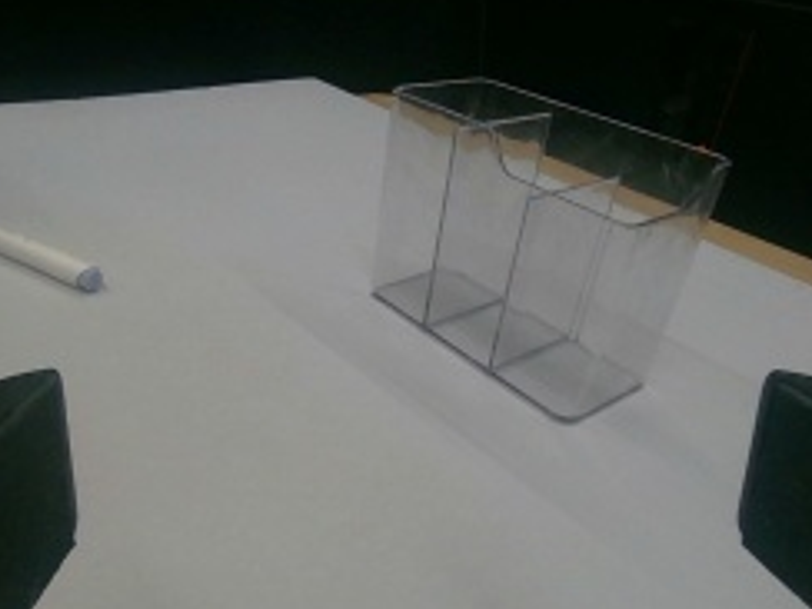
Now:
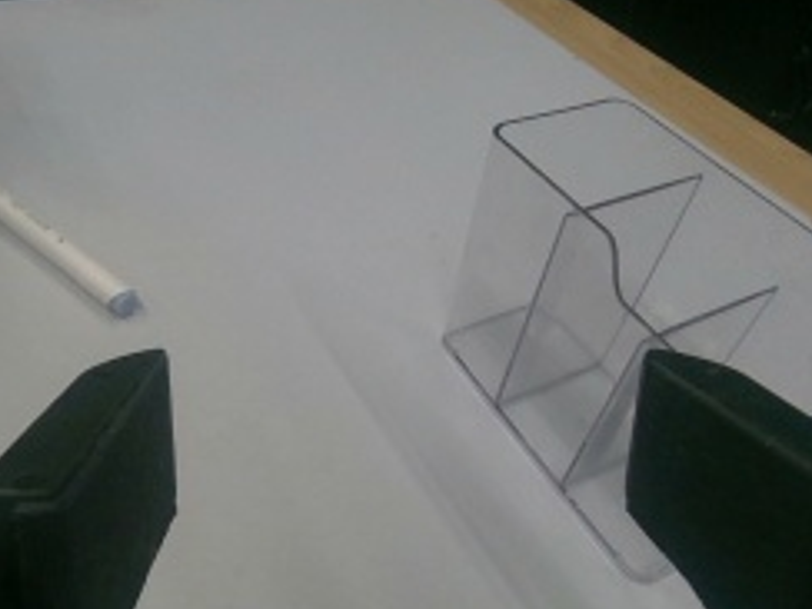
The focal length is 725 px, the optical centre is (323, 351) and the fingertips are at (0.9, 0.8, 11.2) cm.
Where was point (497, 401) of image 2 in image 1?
[424, 324]
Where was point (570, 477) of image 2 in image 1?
[494, 365]
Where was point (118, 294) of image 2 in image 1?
[84, 271]
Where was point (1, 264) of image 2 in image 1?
out of view
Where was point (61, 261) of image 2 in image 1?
[27, 256]
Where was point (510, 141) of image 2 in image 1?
[408, 105]
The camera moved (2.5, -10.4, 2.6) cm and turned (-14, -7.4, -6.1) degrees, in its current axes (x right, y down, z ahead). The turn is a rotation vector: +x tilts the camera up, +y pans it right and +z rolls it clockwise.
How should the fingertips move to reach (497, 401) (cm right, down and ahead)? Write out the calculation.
Match in image 1: (424, 324)
Lens distortion: small
Corrected for the turn = (424, 324) rotated by (14, 7.4, 6.1) degrees = (540, 155)
Shift in y = 155 − 401 = -246 px
Pixels from centre = 155 − 351 = -196 px
Depth = (focal length × move down − pixels from centre × move ahead) ÷ shift = (725 × (-10.4) − (-196) × 2.6) ÷ (-246) = (-7540 − (-509.6)) ÷ (-246) = -7030.4 ÷ (-246) = 28.6 cm
Right of the camera = (x − centre x) × depth ÷ focal length = (497 − 323) × 28.6 ÷ 725 = 6.9 cm
Down from the camera = (y − centre y) × depth ÷ focal length = (401 − 351) × 28.6 ÷ 725 = 2.0 cm
From the fingertips = (right, down, depth) − fingertips = (6.9, 2.0, 28.6) − (0.9, 0.8, 11.2) = (6.0, 1.2, 17.4) cm
Is that point where the fingertips would close? no
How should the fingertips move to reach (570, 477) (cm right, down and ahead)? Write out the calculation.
Match in image 1: (494, 365)
Lens distortion: small
Corrected for the turn = (494, 365) rotated by (14, 7.4, 6.1) degrees = (609, 207)
Shift in y = 207 − 477 = -270 px
Pixels from centre = 207 − 351 = -144 px
Depth = (focal length × move down − pixels from centre × move ahead) ÷ shift = (725 × (-10.4) − (-144) × 2.6) ÷ (-270) = (-7540 − (-374.4)) ÷ (-270) = -7165.6 ÷ (-270) = 26.5 cm
Right of the camera = (x − centre x) × depth ÷ focal length = (570 − 323) × 26.5 ÷ 725 = 9.0 cm
Down from the camera = (y − centre y) × depth ÷ focal length = (477 − 351) × 26.5 ÷ 725 = 4.6 cm
From the fingertips = (right, down, depth) − fingertips = (9.0, 4.6, 26.5) − (0.9, 0.8, 11.2) = (8.1, 3.8, 15.3) cm
Is that point where the fingertips would close? no
